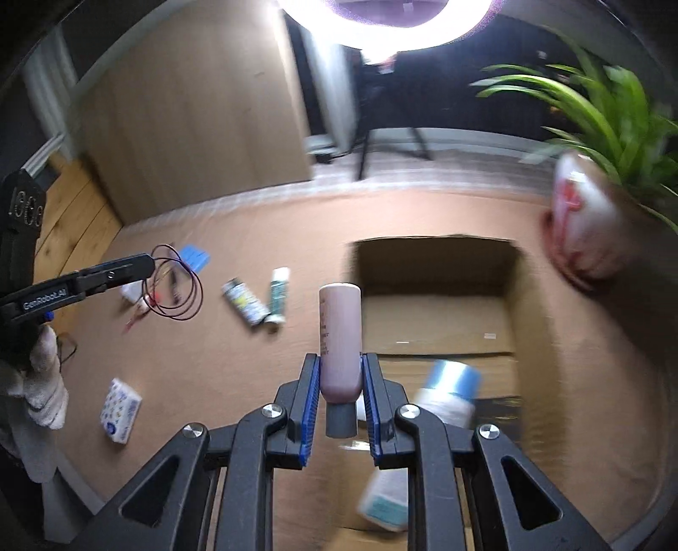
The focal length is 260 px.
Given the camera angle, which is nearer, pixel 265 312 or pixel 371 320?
pixel 371 320

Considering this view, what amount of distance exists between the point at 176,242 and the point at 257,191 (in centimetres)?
17.9

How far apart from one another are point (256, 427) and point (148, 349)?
1.101 feet

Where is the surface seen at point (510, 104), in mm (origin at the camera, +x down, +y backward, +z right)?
(-396, -350, 358)

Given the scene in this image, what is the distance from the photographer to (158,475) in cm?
4.4

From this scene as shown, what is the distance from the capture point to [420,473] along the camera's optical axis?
2.10 inches

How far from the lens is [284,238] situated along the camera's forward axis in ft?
1.15

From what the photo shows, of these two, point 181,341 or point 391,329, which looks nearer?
point 391,329

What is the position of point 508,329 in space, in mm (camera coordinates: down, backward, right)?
(35, -222, 168)

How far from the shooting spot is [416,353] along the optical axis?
230 mm

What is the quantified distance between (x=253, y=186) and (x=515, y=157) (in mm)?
533

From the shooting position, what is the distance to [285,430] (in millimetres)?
74

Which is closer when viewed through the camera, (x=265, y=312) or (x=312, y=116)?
(x=265, y=312)

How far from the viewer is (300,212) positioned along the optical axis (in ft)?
1.23

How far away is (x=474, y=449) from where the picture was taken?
62mm

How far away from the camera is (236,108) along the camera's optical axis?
32.8 cm

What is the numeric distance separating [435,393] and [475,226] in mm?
235

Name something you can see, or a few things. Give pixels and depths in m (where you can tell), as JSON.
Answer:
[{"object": "tissue pack", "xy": [120, 411]}, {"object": "blue-and-white bottle", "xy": [448, 389], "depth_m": 0.183}, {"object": "pink bottle", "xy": [339, 326], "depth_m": 0.113}, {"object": "white-teal bottle", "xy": [385, 504], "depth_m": 0.140}, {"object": "open cardboard box", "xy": [445, 321], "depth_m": 0.241}]
